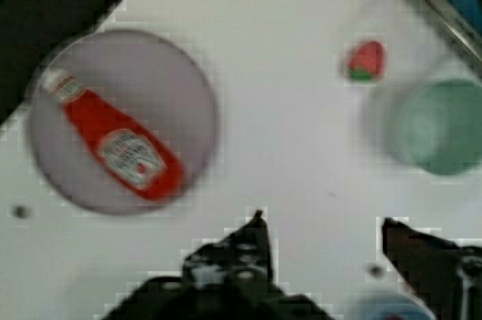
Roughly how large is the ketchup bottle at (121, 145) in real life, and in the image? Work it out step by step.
Actual size ≈ 17.4 cm
Opposite edges: (45, 74), (172, 192)
Apparent size = √((172 - 45)² + (192 - 74)²) = 173 px
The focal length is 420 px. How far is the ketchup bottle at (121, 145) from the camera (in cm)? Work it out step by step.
Depth = focal length · actual size / apparent size = 420 · 17.4 / 173 = 42.2 cm
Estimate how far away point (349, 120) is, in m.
0.451
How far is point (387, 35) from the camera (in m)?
0.455
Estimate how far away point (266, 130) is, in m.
0.449
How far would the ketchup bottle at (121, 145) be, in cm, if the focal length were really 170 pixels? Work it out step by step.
Depth = focal length · actual size / apparent size = 170 · 17.4 / 173 = 17.1 cm
